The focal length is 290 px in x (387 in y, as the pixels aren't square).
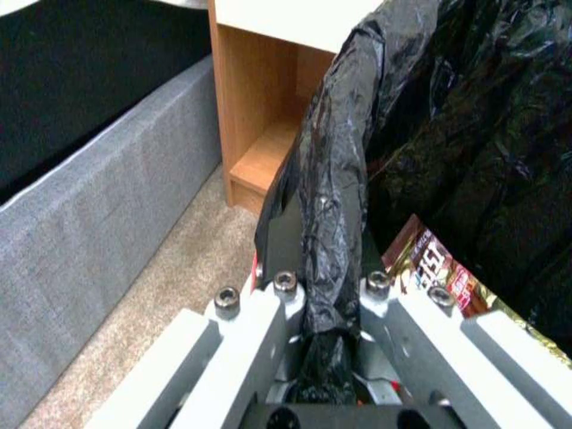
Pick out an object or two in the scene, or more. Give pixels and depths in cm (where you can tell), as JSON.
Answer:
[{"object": "folded bag", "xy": [333, 179], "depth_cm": 9.8}, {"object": "brown snack wrapper", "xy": [435, 269]}]

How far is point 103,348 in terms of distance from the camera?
1.439 ft

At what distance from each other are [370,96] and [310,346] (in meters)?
0.07

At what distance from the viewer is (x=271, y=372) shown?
79 millimetres

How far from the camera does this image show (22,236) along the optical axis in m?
0.33

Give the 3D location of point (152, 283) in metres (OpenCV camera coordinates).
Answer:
(-0.234, 0.092, 0.510)

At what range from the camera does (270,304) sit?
83 millimetres

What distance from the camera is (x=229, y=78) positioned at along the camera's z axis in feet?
1.66

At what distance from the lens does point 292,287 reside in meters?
0.09

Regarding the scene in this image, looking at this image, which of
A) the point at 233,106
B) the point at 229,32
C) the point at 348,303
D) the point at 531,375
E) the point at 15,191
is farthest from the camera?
the point at 233,106

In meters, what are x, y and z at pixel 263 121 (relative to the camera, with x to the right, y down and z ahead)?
(-0.051, -0.156, 0.657)

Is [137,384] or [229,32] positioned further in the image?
[229,32]

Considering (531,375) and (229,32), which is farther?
(229,32)

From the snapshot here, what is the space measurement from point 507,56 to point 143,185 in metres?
0.48

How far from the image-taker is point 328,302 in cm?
8.7

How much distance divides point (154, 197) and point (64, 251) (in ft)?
0.52

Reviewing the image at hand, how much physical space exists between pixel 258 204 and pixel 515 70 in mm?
485

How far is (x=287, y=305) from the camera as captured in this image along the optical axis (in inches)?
3.53
